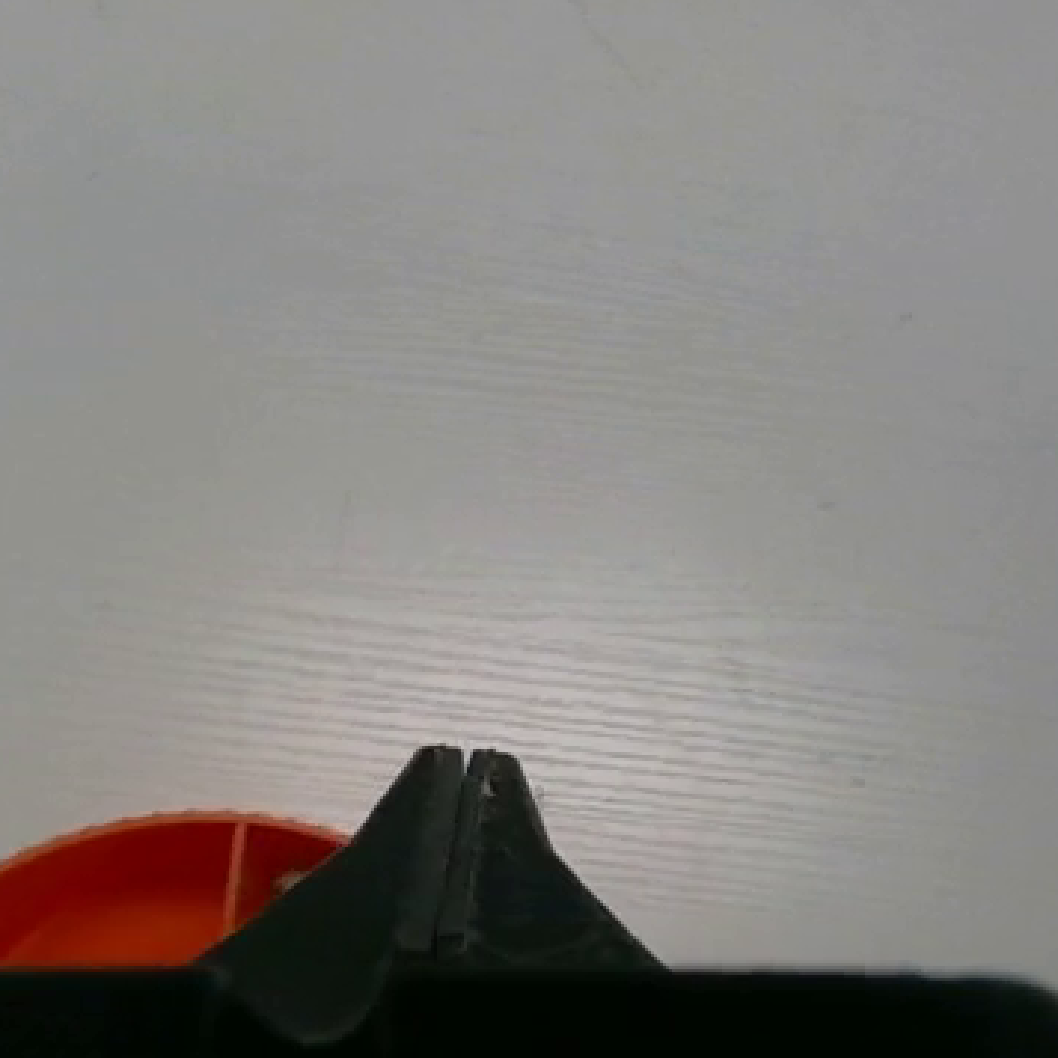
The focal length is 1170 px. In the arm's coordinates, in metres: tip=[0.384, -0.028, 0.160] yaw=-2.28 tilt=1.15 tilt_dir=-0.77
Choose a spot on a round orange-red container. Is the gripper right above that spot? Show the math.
Round orange-red container: at (153, 887)
Spot straight below the gripper: (414, 867)
Error right in the image ≈ -0.052 m
Error up in the image ≈ -0.009 m
Image right, in the arm's axes = (cos(yaw), sin(yaw)) = (cos(-2.28), sin(-2.28)) = (-0.651, -0.759)
Image up, in the arm's axes = (-sin(yaw), cos(yaw)) = (0.759, -0.651)
Move = error right × image right + error up × image up = -0.052 × (-0.651, -0.759) + (-0.009) × (0.759, -0.651) = (0.027, 0.045) m
New position = tip + move = (0.384, -0.028) + (0.027, 0.045) = (0.411, 0.017) m
Distance to move = √(0.027² + 0.045²) = 0.052 m
Lined up (within 0.02 m)? 0.052 ≥ 0.02, so no
